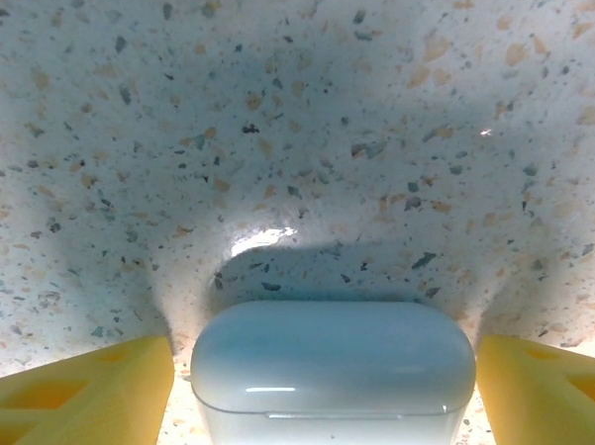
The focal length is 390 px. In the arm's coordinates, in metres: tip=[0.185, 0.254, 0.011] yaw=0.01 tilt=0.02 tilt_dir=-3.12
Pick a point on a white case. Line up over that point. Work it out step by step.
White case: at (332, 356)
Going straight down, the gripper lands at: (323, 355)
Offset right in the image: about 0.002 m
Offset up in the image: about 0.014 m
Image right, in the arm's axes = (cos(yaw), sin(yaw)) = (cos(0.01), sin(0.01)) = (1.000, 0.010)
Image up, in the arm's axes = (-sin(yaw), cos(yaw)) = (-0.010, 1.000)
Move = offset right * image right + offset up * image up = 0.002 * (1.000, 0.010) + 0.014 * (-0.010, 1.000) = (0.002, 0.014) m
New position = tip + move = (0.185, 0.254) + (0.002, 0.014) = (0.187, 0.268) m
Length of the move = sqrt(0.002^2 + 0.014^2) = 0.014 m
Lined up already (within 0.02 m)? 0.014 < 0.02, so yes
